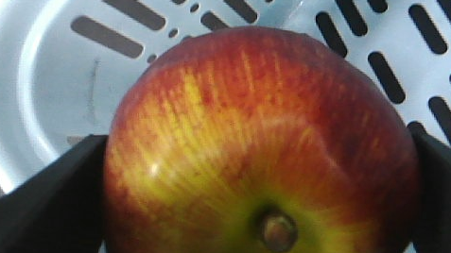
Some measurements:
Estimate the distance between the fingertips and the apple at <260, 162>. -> about 35 millimetres
